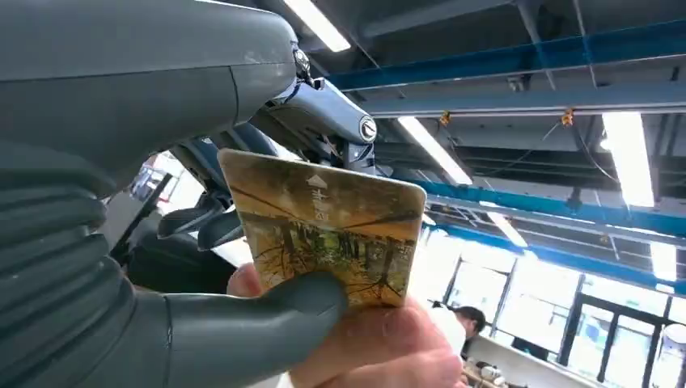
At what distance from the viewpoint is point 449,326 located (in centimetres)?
184.5

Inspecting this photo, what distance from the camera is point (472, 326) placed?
6.525ft
